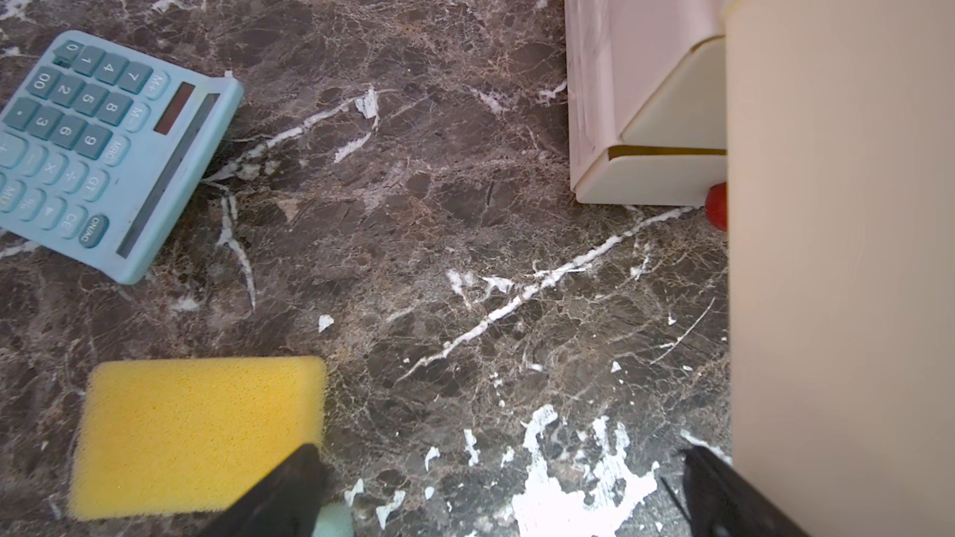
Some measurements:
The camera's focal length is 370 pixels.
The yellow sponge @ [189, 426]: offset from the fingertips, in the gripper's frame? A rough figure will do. You'd move 0.16 m to the left, 0.07 m down and 0.07 m forward.
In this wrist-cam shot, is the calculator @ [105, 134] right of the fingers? No.
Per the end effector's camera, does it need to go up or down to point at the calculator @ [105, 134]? Up, in the image.
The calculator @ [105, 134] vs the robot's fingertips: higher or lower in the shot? In the shot, the calculator @ [105, 134] appears higher than the robot's fingertips.
